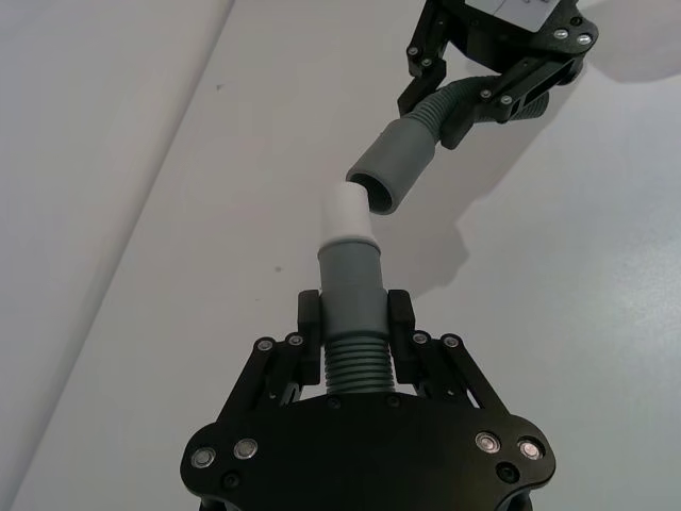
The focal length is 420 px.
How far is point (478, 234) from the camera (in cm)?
31.6
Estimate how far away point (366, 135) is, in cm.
40.0
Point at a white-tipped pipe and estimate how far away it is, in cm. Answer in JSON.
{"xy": [346, 220], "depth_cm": 16.2}
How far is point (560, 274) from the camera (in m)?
0.289
